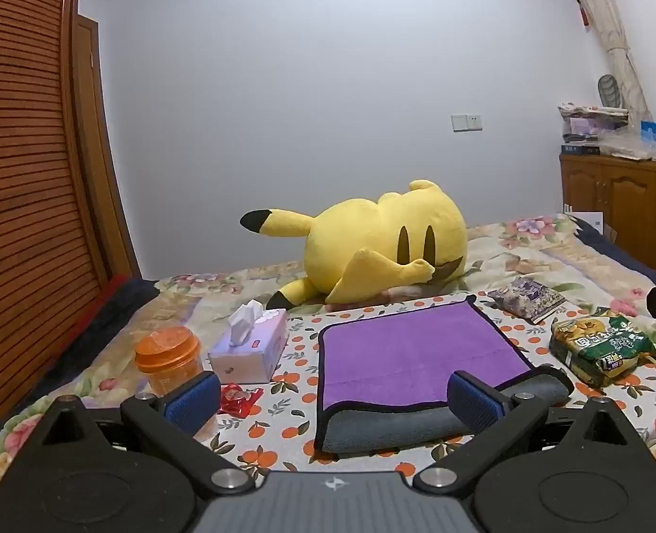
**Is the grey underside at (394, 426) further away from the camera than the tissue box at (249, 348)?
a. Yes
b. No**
b

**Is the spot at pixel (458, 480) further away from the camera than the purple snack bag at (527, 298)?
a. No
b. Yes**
a

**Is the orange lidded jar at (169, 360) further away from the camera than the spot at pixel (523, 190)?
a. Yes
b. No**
b

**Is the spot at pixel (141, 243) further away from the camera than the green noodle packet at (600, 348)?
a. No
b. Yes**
b

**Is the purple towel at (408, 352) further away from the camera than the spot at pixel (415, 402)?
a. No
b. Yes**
b

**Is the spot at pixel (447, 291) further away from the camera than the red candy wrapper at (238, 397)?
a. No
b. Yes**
b

